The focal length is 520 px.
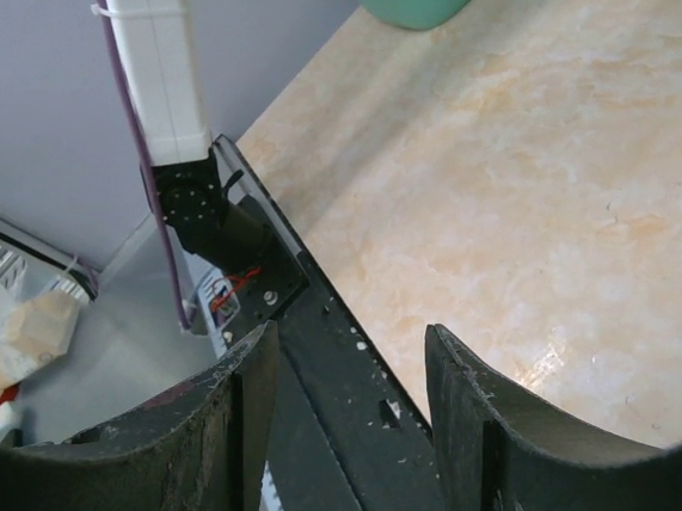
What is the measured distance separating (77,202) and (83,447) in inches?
30.46

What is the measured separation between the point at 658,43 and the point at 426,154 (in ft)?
0.631

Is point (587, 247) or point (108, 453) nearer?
point (108, 453)

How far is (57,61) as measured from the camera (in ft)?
2.165

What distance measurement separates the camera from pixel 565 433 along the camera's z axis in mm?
72

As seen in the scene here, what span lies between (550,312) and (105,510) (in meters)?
0.298

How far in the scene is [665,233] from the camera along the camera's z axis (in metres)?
0.287

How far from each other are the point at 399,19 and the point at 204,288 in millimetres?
370

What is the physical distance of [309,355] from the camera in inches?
16.61

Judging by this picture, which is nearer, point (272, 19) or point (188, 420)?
point (188, 420)

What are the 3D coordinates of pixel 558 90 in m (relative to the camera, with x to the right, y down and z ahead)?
(0.170, -0.129, 0.396)

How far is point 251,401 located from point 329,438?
276 millimetres

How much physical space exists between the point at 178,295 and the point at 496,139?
377 mm

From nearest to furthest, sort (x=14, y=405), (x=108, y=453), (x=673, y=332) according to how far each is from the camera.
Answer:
1. (x=108, y=453)
2. (x=673, y=332)
3. (x=14, y=405)

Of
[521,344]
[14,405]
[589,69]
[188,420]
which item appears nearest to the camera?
[188,420]

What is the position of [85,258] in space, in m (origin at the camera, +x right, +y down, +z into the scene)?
(-0.384, 0.005, 0.794)

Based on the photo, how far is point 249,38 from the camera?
2.400ft

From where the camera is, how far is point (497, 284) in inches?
13.50

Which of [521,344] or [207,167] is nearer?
[521,344]

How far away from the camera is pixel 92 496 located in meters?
0.048

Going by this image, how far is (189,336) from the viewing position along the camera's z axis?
1.814 ft

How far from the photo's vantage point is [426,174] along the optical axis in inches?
17.56

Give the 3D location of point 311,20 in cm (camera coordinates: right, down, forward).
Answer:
(-4.2, -33.9, 75.1)
